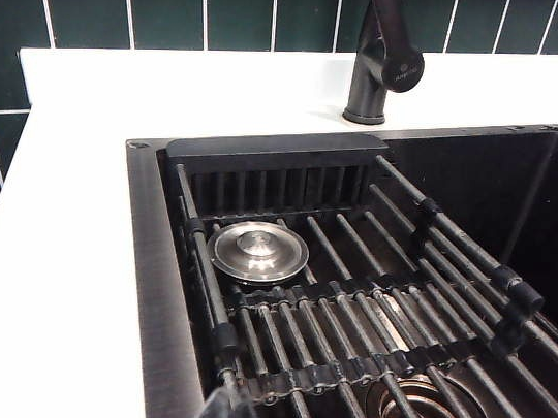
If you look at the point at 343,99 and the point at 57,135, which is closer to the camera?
the point at 57,135

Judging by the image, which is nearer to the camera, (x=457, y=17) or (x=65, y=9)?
(x=65, y=9)

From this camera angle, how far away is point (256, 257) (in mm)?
377

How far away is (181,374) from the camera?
207 mm

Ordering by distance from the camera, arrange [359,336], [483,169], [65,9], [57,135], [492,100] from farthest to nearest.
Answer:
[492,100] > [483,169] > [65,9] > [57,135] > [359,336]

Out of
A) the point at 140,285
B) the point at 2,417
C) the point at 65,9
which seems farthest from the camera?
the point at 65,9

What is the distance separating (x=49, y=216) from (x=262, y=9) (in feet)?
1.10

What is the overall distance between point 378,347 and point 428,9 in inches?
17.16

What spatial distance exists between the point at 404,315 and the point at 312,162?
0.16 meters

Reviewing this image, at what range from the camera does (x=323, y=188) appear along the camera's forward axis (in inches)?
18.21

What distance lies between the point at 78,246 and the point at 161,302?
78 mm

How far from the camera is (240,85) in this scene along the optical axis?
0.55m

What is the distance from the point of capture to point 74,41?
0.48 meters

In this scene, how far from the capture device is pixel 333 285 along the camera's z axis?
376 millimetres

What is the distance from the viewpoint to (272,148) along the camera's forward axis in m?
0.43

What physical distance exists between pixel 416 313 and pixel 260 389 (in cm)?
14.9

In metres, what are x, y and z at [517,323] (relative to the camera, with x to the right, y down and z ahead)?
(0.150, 0.072, 0.296)

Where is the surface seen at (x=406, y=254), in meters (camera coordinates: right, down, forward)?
(0.113, 0.040, 0.415)

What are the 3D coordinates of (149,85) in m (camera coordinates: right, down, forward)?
(-0.142, -0.136, 0.519)

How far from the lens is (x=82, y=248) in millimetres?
285

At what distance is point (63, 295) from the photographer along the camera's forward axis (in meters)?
0.25

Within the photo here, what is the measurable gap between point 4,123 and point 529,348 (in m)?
0.62

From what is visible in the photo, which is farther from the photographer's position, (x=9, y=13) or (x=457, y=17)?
(x=457, y=17)
